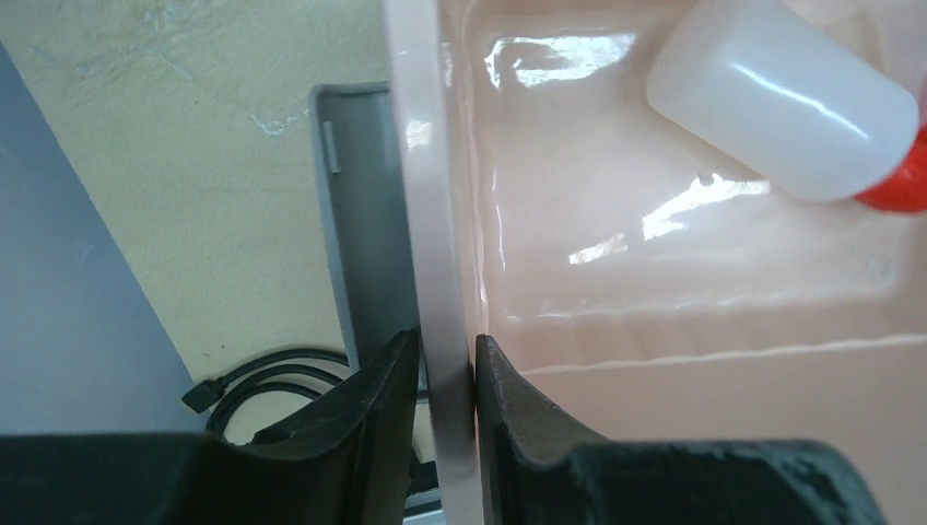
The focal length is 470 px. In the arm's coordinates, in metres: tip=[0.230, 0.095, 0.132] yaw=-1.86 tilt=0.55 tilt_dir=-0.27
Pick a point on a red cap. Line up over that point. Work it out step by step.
Red cap: at (899, 194)
Going straight down, the gripper lands at: (446, 342)
Offset right in the picture ≈ 0.208 m
Offset up in the picture ≈ 0.037 m
Picture right, in the arm's axes = (cos(yaw), sin(yaw)) = (cos(-1.86), sin(-1.86)) = (-0.285, -0.958)
Picture up, in the arm's axes = (-sin(yaw), cos(yaw)) = (0.958, -0.285)
Move = offset right × picture right + offset up × picture up = 0.208 × (-0.285, -0.958) + 0.037 × (0.958, -0.285) = (-0.024, -0.210) m
Goal = tip + move = (0.230, 0.095) + (-0.024, -0.210) = (0.206, -0.115) m
Distance to move = √((-0.024)² + (-0.210)²) = 0.211 m
Lined up to begin with (within 0.02 m)? 0.211 ≥ 0.02, so no
